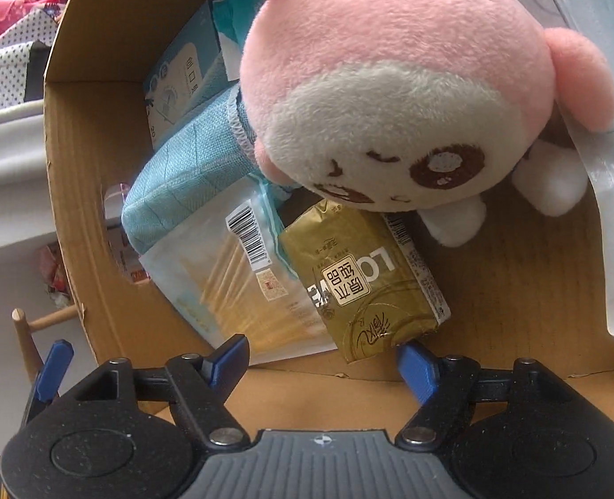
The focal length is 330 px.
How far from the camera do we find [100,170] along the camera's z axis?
0.630 feet

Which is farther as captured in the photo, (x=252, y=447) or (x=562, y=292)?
(x=562, y=292)

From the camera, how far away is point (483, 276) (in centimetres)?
12.7

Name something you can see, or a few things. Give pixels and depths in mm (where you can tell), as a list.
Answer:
- folded teal cloth [184, 172]
- box wall [82, 180]: 182 mm
- gold tissue pack [365, 279]: 120 mm
- pink plush toy [396, 88]

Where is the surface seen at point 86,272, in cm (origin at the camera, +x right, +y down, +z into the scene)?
(-14.1, 1.3, 17.7)

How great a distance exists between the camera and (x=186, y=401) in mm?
76

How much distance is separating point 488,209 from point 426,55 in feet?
0.281

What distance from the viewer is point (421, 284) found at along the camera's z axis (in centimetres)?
11.9

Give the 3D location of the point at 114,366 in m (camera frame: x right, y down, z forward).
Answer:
(-0.060, 0.035, 0.086)

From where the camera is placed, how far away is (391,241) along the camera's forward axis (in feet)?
0.390

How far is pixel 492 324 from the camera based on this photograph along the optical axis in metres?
0.128

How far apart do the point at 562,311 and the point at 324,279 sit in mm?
103

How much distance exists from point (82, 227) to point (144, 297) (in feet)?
0.211

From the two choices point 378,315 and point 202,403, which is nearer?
point 202,403

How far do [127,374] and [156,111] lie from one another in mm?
203

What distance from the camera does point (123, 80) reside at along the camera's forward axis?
20.8 cm

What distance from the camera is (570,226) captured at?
0.098 metres

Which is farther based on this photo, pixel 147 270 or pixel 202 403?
pixel 147 270
